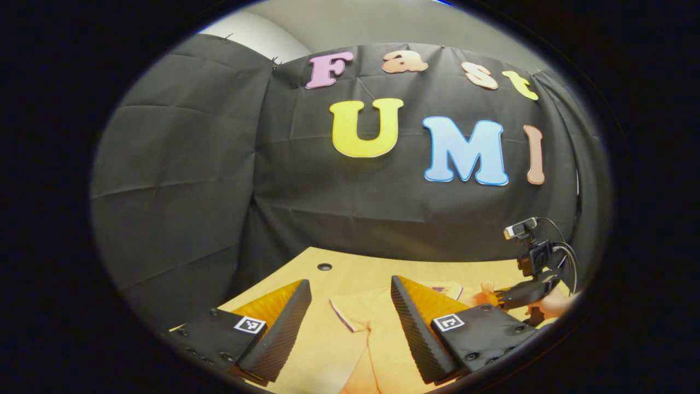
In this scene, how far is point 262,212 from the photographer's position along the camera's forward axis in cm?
95.7

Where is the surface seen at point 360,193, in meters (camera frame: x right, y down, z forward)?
(0.047, -0.040, 0.791)

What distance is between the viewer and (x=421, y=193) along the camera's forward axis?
0.699 m

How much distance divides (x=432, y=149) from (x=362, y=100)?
1.485 feet

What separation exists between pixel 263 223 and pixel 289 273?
0.500 m

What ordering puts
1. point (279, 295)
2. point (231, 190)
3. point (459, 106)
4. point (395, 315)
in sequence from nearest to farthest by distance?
1. point (279, 295)
2. point (395, 315)
3. point (459, 106)
4. point (231, 190)

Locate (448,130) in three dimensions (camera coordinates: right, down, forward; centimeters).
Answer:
(44.9, -36.7, 64.2)

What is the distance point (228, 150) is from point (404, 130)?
0.962m

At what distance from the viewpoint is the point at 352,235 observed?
0.815m

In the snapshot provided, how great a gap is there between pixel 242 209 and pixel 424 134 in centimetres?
110.3

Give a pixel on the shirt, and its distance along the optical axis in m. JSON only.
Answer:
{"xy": [372, 328], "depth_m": 0.325}

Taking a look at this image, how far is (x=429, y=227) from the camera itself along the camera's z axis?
69.4cm

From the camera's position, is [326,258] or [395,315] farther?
[326,258]

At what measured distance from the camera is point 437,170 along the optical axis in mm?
676

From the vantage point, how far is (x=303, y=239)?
905mm

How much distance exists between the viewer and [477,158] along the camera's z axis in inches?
23.85

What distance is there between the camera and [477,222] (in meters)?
0.613

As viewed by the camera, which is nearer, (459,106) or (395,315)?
(395,315)
